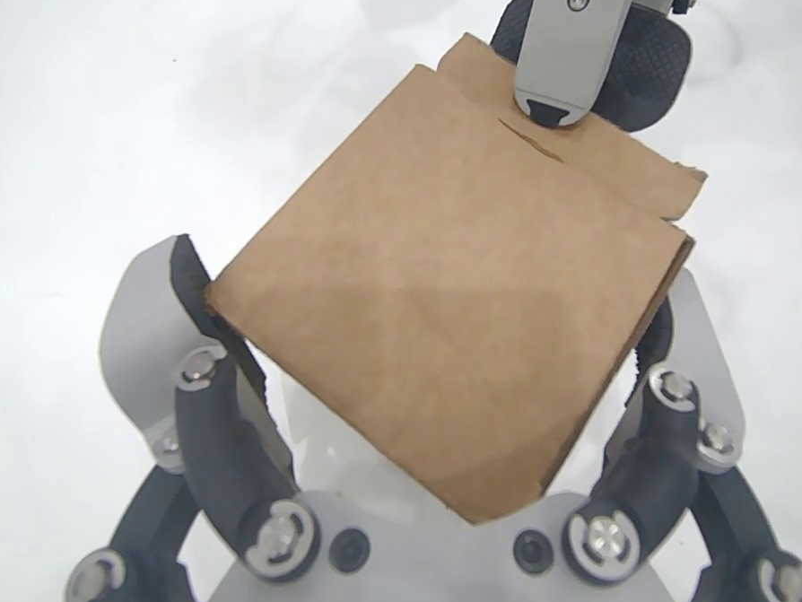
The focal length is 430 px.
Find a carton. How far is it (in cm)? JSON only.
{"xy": [456, 295], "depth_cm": 9.6}
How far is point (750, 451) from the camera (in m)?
0.157
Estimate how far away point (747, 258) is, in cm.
18.4
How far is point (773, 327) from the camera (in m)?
0.174
